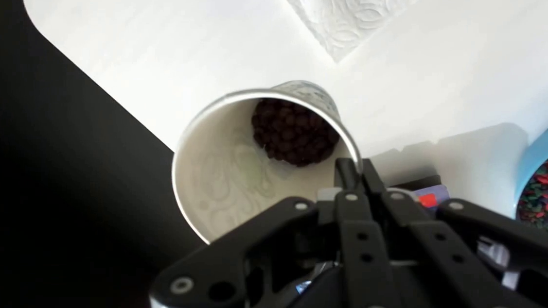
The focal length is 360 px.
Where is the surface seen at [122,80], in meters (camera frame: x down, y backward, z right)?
(-0.079, -0.385, -0.161)

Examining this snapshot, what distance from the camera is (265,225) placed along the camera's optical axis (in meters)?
0.11

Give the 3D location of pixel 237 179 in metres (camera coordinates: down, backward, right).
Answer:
(0.015, -0.212, -0.022)

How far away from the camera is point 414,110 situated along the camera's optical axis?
35.1 cm

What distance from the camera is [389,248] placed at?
0.12 metres

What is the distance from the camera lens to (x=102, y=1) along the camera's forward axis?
0.35m

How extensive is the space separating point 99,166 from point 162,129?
0.377 ft

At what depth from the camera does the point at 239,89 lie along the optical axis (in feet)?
1.21

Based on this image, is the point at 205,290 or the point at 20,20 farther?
the point at 20,20

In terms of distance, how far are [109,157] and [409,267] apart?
429mm

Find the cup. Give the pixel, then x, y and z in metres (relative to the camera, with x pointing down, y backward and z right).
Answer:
[230,175], at (0.012, -0.208, -0.025)

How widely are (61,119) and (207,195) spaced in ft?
1.09

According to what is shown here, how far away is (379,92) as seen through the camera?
1.140 feet

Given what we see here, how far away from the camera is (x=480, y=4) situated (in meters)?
0.30

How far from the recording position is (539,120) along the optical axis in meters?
0.34

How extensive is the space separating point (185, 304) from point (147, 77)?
13.27 inches

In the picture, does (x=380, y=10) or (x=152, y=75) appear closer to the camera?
(x=380, y=10)
